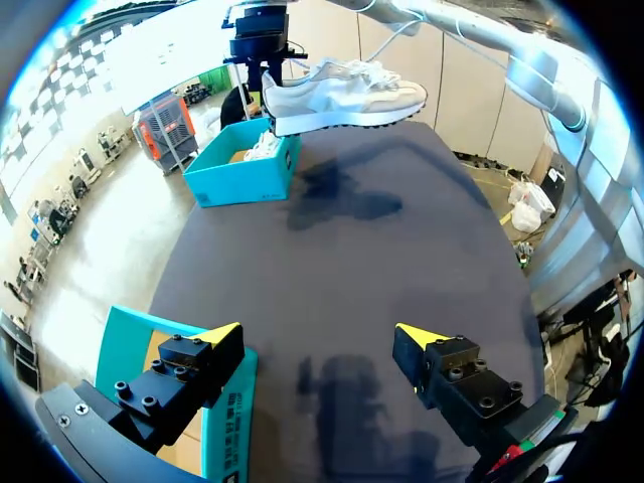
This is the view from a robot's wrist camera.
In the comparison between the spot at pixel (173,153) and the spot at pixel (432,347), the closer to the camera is the spot at pixel (432,347).
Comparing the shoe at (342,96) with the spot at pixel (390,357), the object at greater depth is the spot at pixel (390,357).
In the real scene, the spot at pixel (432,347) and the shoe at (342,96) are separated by 334 mm, point to point.
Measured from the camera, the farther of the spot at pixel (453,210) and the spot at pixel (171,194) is the spot at pixel (171,194).
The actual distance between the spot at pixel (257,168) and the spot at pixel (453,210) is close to 544 mm.
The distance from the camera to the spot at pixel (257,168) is 498 mm.
